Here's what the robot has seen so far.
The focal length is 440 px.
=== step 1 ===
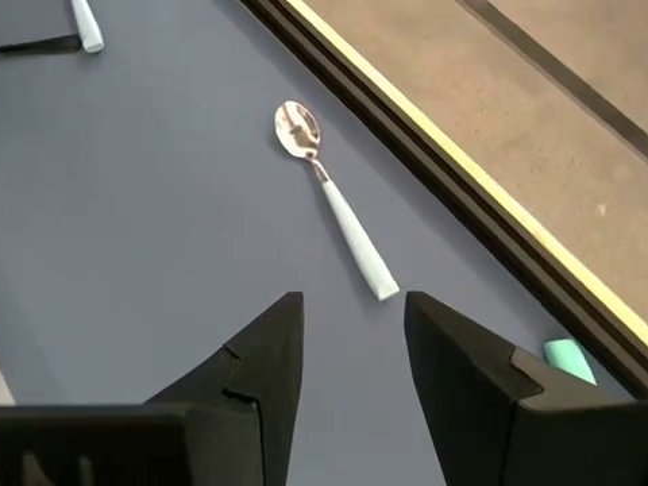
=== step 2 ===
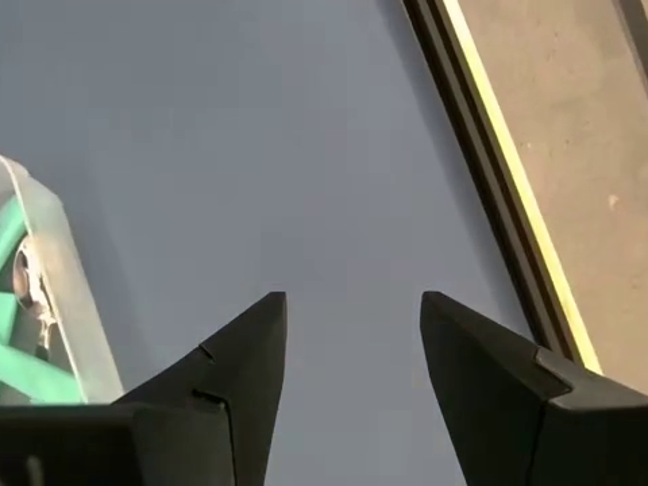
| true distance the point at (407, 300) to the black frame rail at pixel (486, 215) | 8.9 centimetres. |
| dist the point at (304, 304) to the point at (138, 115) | 17.4 centimetres. |
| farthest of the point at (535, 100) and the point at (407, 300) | The point at (535, 100). |
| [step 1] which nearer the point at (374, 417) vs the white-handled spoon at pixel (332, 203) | The point at (374, 417). |
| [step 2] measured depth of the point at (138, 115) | 30.1 centimetres. |
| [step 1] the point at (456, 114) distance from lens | 136.2 centimetres. |
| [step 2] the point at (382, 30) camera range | 32.8 centimetres. |
